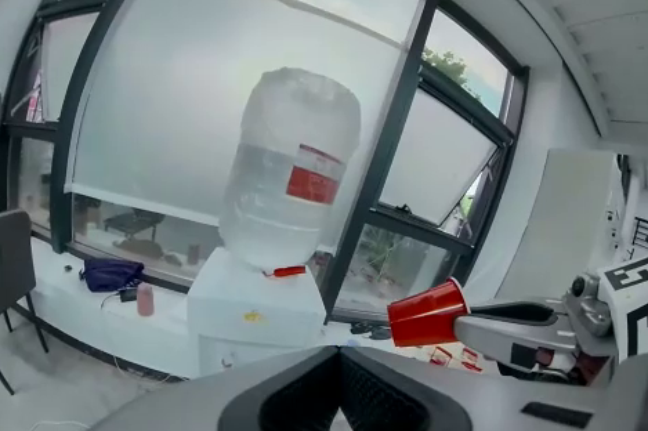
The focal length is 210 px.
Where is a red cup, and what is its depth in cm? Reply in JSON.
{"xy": [422, 321], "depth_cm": 18.7}
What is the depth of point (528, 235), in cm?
100.4
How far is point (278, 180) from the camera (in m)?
0.361
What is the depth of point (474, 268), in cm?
131.9
